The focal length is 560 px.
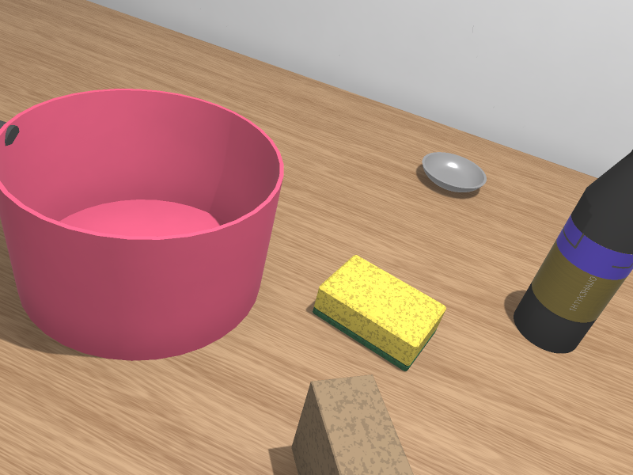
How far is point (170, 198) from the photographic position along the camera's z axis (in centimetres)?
54.4

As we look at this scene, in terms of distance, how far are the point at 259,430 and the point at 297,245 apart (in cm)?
20.3

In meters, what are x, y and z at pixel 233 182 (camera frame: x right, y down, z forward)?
(-0.075, -0.050, 0.509)

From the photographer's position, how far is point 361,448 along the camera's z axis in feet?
0.982

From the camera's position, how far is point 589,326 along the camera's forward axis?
0.474 meters

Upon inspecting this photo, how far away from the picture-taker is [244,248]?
1.263ft

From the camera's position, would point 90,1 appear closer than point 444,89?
No

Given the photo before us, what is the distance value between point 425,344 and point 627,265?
0.165 meters

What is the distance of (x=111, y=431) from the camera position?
357mm

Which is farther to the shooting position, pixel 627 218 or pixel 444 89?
pixel 444 89

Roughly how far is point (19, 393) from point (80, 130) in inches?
8.51

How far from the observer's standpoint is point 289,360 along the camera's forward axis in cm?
42.8

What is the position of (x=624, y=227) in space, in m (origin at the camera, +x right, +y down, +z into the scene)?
(0.223, -0.007, 0.407)

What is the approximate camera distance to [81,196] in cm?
50.3

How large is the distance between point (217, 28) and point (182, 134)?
0.436 meters

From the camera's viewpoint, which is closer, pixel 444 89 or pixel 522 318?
pixel 522 318

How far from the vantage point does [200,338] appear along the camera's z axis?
1.355 feet
